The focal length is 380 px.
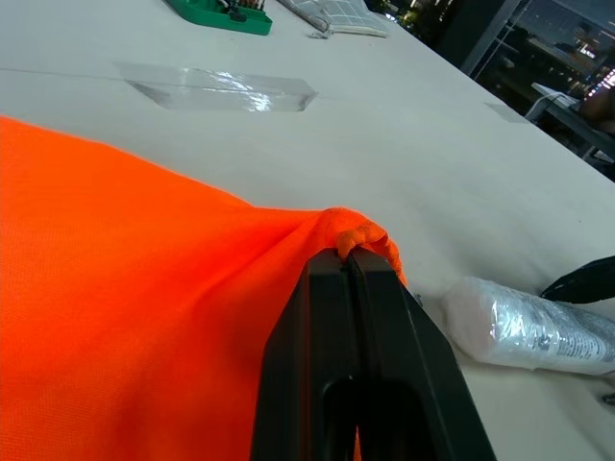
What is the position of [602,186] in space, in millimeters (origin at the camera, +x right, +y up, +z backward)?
(423, 65, -534)

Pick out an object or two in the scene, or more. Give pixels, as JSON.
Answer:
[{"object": "orange pouch", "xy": [124, 316]}]

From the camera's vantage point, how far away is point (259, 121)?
11.00 inches

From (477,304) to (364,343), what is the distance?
14.2 centimetres

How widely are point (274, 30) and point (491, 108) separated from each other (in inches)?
14.69

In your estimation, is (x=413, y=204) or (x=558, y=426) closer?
(x=558, y=426)

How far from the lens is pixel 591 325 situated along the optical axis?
0.678ft

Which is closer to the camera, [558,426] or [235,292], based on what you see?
[235,292]

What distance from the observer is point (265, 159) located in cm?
24.5

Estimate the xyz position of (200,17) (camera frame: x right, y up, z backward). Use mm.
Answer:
(-104, 211, -369)

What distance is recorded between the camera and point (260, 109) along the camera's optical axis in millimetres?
294

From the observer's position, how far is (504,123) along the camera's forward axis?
1.856 ft

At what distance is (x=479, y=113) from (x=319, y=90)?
0.30 meters

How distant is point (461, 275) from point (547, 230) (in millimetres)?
160

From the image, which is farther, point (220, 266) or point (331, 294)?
point (220, 266)

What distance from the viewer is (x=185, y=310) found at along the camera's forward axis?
125mm

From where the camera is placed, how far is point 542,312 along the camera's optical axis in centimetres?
19.2

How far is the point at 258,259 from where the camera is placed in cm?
12.9
